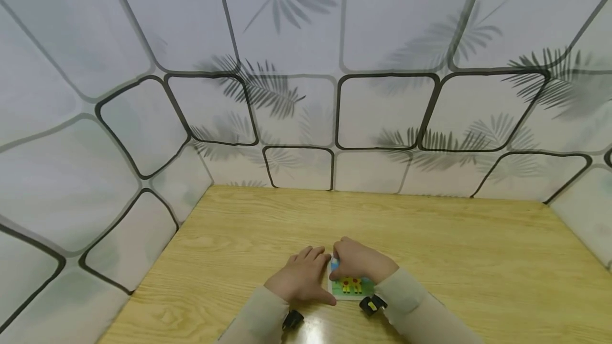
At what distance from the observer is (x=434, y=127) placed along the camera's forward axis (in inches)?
20.03

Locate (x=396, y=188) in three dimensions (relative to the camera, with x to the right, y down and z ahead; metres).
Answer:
(0.265, 0.056, 0.663)

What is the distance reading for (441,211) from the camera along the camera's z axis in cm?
62.8

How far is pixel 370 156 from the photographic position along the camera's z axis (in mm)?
589

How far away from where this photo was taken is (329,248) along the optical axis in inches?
21.67

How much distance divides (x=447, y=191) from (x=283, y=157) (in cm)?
47.3

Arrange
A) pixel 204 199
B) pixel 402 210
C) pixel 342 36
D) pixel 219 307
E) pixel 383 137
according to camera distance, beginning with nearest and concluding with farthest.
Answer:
1. pixel 342 36
2. pixel 219 307
3. pixel 383 137
4. pixel 402 210
5. pixel 204 199

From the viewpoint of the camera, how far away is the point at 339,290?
18.44 inches

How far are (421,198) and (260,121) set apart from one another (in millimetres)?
511

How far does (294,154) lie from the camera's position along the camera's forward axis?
2.008 feet

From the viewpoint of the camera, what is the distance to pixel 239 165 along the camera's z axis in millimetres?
674

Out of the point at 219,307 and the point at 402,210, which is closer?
the point at 219,307

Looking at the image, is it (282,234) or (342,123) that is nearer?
(342,123)

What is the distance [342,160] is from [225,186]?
39.6 cm

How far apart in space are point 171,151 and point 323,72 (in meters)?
0.41

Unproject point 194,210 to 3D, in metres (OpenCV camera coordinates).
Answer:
(-0.319, 0.124, 0.661)

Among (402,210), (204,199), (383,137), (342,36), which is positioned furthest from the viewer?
(204,199)

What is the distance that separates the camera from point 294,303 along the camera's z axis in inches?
16.64

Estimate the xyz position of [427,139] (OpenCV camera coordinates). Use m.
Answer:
(0.284, -0.083, 0.531)

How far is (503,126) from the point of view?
49.3 cm

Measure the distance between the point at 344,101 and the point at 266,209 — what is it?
0.38 m

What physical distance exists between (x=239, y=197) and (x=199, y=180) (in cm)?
12.9
